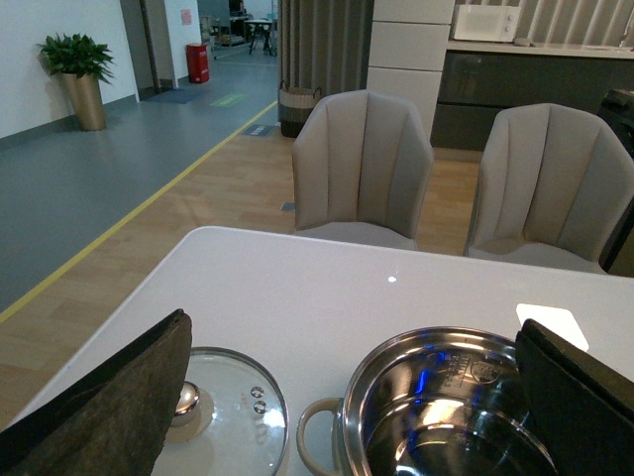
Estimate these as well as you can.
Locate a pot and estimate the distance from the camera (inches). Not visible? Then just say "skip".
362,388, 13.7 inches
